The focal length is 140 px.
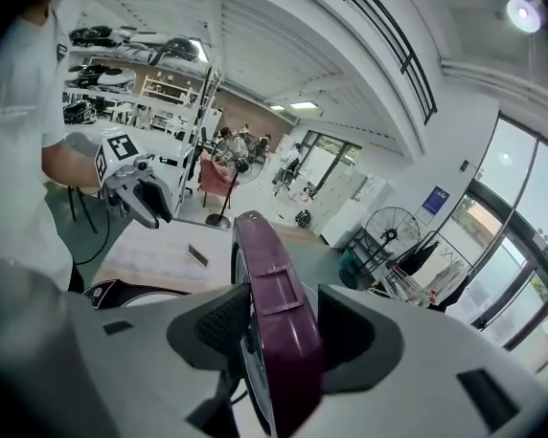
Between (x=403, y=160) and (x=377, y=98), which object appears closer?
(x=377, y=98)

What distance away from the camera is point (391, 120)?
141.6cm

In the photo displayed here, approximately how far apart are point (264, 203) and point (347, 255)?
2314 mm

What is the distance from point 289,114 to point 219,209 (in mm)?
4893

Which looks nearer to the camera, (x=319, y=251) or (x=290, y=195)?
(x=319, y=251)

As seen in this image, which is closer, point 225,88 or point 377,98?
point 377,98

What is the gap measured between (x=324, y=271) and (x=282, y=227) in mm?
1227

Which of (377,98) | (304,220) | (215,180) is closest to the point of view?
(377,98)

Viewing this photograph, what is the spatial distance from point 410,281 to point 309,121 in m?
6.01

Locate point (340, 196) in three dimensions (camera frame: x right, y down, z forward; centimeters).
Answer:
(146.2, -49.7, 297.3)

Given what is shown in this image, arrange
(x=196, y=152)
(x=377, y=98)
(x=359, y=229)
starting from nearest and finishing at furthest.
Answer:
(x=377, y=98)
(x=196, y=152)
(x=359, y=229)

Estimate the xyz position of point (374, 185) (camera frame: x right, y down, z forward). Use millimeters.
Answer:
(1929, -659, 2397)

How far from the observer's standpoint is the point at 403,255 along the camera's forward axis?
1919 mm

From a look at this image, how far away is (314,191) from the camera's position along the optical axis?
4598mm

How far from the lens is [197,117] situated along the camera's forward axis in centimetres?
108.4

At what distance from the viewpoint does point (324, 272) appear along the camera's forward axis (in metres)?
2.14

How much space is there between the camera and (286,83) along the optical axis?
2.73 metres

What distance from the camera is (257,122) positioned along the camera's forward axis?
5047 mm

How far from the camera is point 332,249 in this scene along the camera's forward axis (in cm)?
287.8

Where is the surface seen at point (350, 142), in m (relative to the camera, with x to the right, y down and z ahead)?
(2.118, -2.181, 3.466)

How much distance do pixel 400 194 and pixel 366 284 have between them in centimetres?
183.2

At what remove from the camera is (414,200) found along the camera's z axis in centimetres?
191.5

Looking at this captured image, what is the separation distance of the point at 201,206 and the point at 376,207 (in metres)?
3.32
